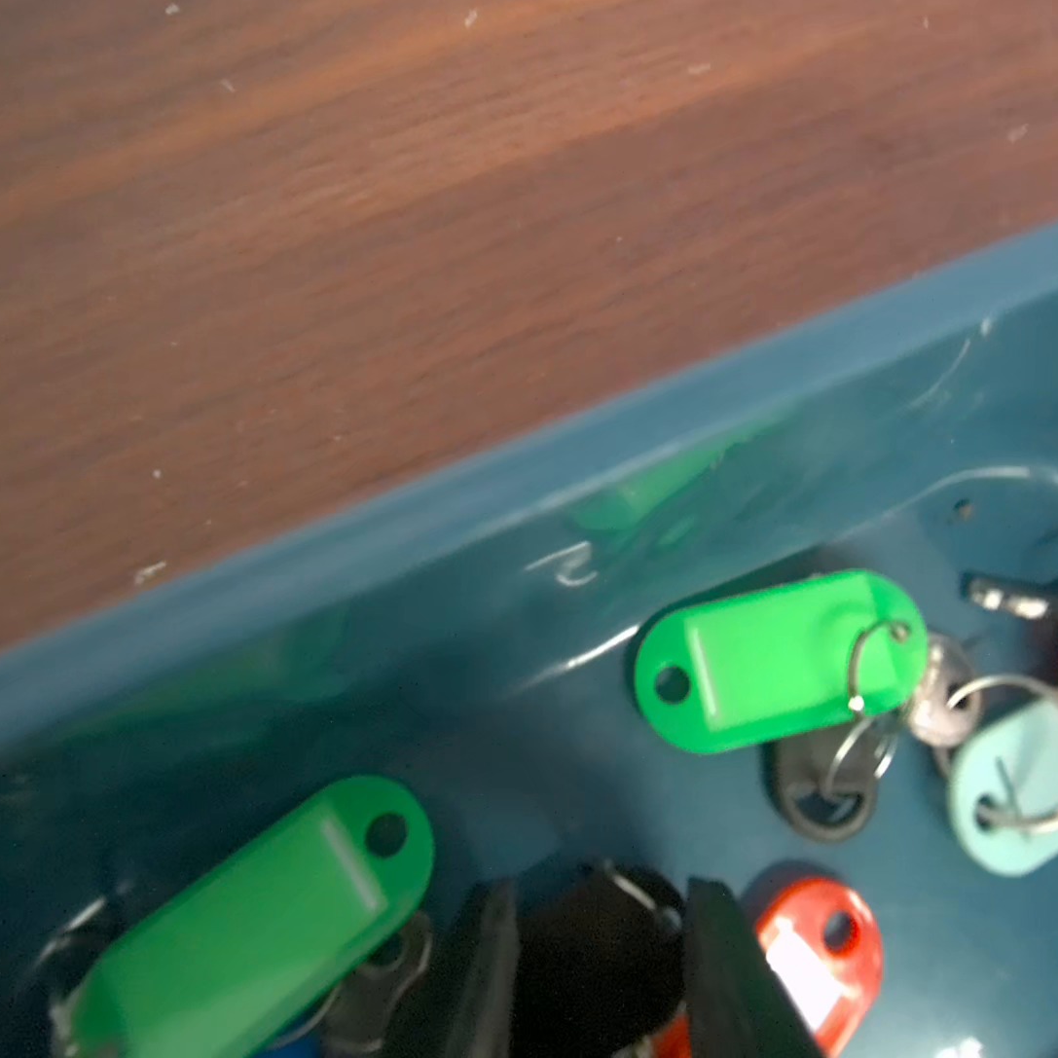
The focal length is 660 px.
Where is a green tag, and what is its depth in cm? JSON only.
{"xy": [257, 938], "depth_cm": 8.8}
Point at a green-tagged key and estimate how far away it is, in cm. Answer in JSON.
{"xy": [744, 666], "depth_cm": 10.6}
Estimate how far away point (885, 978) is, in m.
0.107
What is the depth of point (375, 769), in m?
0.100
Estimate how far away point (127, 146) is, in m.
0.113
